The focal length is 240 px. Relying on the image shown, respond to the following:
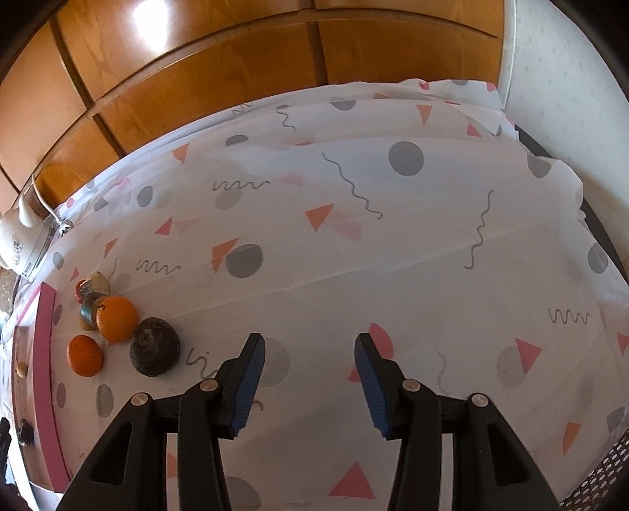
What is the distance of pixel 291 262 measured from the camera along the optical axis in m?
0.18

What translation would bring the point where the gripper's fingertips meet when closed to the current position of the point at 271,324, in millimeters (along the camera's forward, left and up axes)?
(26, 26, 4)

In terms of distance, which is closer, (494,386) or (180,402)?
(180,402)

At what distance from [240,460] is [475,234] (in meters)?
0.23

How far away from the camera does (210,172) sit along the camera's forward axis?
0.817 feet

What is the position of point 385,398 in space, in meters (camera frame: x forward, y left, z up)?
(0.070, -0.026, -0.042)

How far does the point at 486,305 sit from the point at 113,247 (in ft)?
1.27

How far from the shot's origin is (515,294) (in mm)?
132

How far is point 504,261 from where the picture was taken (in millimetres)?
145

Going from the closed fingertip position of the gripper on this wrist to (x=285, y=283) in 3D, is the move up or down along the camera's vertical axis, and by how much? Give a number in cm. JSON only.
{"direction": "up", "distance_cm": 3.0}

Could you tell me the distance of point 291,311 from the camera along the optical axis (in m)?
0.16

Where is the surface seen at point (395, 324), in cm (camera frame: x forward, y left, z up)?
(14.1, -5.3, -3.1)

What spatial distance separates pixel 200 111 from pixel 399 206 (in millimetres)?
350

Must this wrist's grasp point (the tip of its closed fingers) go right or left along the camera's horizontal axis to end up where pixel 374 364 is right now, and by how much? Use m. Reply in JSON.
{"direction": "right", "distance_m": 0.024}

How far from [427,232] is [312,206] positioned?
9.7 cm

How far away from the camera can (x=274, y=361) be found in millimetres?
142

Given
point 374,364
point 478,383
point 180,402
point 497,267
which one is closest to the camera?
point 180,402

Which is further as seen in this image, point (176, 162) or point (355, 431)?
point (176, 162)

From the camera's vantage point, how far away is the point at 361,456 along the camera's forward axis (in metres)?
0.10

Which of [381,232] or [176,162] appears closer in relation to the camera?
[381,232]

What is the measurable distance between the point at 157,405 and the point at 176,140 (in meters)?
0.38

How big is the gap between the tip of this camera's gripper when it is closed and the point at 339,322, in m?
0.03

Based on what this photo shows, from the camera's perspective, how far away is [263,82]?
0.937ft

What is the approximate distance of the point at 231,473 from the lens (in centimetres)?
10.5

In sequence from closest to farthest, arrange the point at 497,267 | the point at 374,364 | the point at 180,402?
the point at 180,402 → the point at 374,364 → the point at 497,267

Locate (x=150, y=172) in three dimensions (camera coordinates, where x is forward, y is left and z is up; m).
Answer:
(0.249, 0.209, 0.135)
